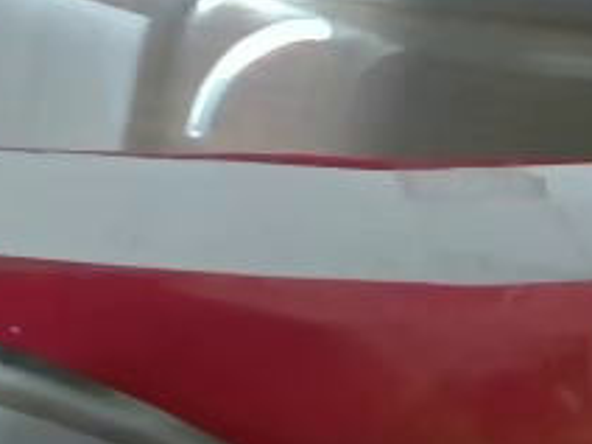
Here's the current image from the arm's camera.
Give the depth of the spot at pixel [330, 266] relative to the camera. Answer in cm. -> about 6.1 centimetres
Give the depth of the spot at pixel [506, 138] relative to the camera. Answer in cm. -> about 14.0 centimetres
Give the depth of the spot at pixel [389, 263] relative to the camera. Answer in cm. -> about 6.2 centimetres
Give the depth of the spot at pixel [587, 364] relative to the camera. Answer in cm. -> about 6.0 centimetres
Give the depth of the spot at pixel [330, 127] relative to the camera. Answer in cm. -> about 15.2 centimetres
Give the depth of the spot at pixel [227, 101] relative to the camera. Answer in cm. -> about 16.0 centimetres
